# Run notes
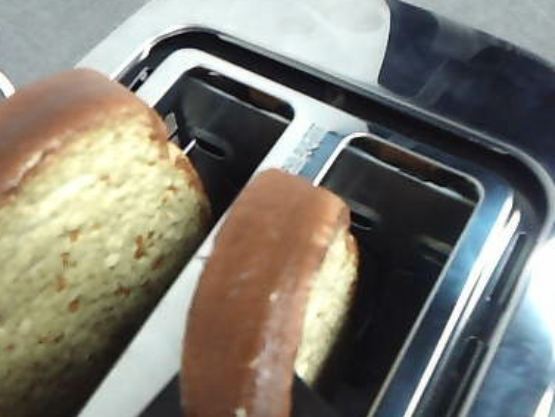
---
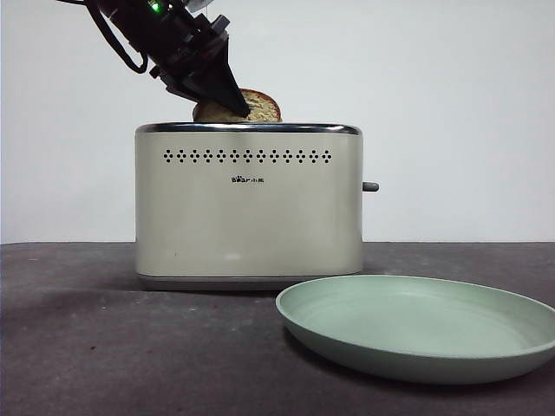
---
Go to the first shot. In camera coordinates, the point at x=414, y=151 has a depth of 0.18 m.
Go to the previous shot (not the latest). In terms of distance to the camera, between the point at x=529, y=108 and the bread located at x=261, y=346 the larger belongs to the point at x=529, y=108.
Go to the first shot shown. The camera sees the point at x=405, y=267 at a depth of 0.19 m.
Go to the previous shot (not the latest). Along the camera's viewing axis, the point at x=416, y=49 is 0.20 m out.
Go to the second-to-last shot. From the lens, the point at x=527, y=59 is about 0.19 m away.
